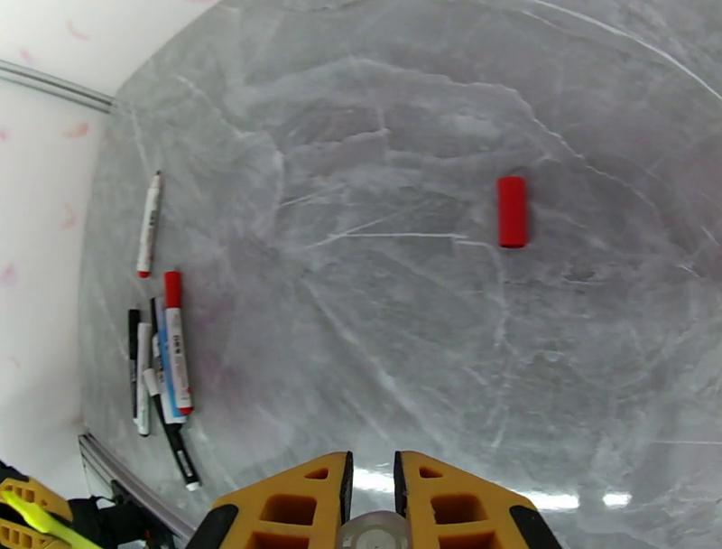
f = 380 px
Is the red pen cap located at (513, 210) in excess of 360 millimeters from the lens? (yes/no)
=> No
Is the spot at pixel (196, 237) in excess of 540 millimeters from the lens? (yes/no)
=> No
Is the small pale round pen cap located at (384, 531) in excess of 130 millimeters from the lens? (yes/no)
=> No
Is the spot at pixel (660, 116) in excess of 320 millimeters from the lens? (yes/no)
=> No
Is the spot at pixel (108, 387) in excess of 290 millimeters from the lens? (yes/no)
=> Yes
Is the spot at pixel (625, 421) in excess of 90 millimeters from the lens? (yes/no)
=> Yes
